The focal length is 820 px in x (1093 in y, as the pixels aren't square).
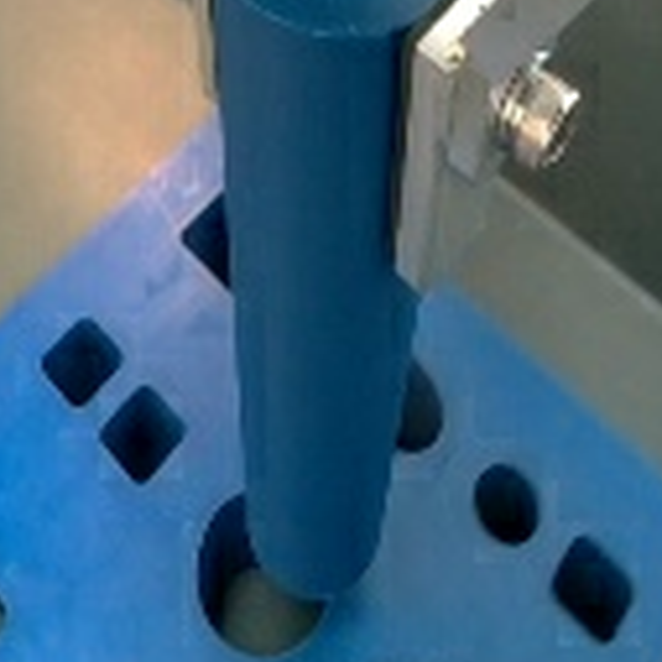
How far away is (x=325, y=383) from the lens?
0.491 ft

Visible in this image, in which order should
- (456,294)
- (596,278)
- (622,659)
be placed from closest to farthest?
1. (622,659)
2. (456,294)
3. (596,278)

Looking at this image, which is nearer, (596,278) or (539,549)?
(539,549)

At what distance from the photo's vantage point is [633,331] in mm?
377

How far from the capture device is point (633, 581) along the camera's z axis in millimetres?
272

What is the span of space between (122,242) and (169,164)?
0.115 feet

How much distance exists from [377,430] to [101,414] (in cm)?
14.9

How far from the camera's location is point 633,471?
28.9cm

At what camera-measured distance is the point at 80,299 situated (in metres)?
0.304

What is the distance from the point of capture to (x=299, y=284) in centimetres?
13.4

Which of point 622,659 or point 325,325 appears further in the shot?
point 622,659

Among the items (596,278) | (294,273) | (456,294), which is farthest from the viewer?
(596,278)

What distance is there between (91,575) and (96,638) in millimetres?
16

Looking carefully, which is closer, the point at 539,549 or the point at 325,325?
the point at 325,325

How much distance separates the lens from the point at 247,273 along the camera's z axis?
14.1cm

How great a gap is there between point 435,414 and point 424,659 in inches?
2.84

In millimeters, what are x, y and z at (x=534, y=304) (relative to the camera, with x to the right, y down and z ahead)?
(93, -9, 380)

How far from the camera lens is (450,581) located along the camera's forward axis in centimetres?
26.7

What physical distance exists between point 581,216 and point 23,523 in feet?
0.874

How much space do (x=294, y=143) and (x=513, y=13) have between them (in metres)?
0.032

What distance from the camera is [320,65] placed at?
4.20 inches

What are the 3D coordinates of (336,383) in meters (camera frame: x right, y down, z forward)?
(0.001, 0.007, 0.150)

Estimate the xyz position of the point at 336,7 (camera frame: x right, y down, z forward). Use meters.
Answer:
(0.001, -0.032, 0.106)
